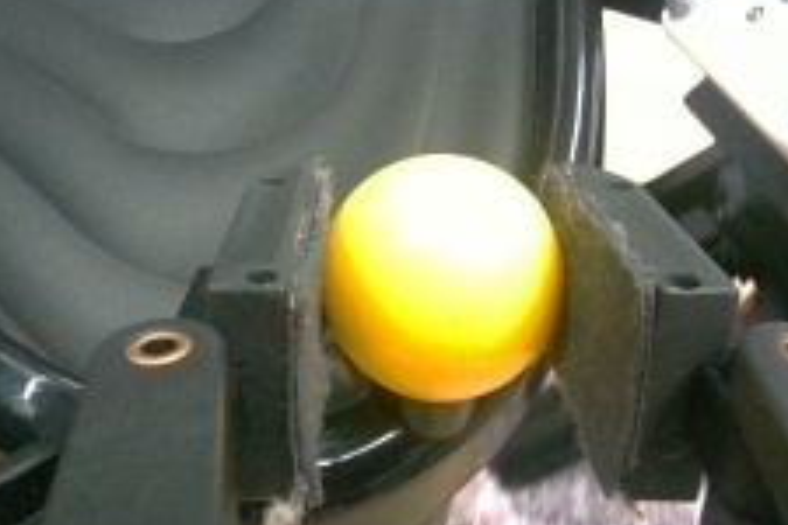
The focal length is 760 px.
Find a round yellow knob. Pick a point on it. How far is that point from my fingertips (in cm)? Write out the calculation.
Where the fingertips would meet: pixel (437, 247), depth: about 11.2 cm
Round yellow knob: pixel (439, 274), depth: about 8.7 cm
Forward = object depth - fingertip depth = 8.7 - 11.2 = -2.5 cm
Right of the fingertips: about -0.2 cm
Down from the fingertips: about 0.2 cm
Total distance = sqrt(forward^2 + right^2 + down^2) = sqrt((-2.5)^2 + (-0.2)^2 + 0.2^2) = 2.5 cm
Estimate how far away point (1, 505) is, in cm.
6.3
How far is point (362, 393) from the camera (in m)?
0.10
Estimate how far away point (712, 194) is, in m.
0.18
